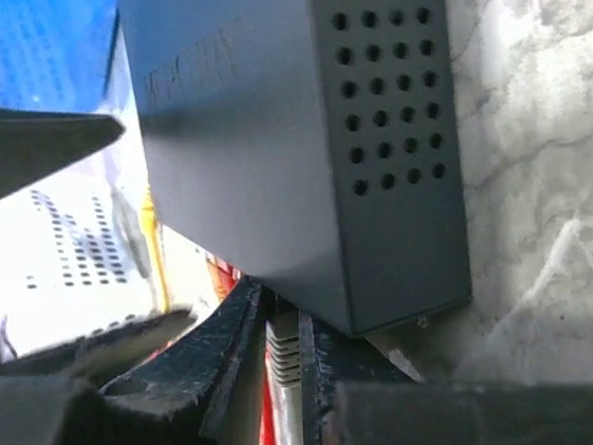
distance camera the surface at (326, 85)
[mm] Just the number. 86
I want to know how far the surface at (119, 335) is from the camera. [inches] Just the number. 7.5
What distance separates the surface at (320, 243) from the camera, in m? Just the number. 0.097
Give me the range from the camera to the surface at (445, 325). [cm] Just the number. 10.9
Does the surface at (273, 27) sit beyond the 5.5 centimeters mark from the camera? yes
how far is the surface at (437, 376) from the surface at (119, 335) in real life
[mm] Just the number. 116
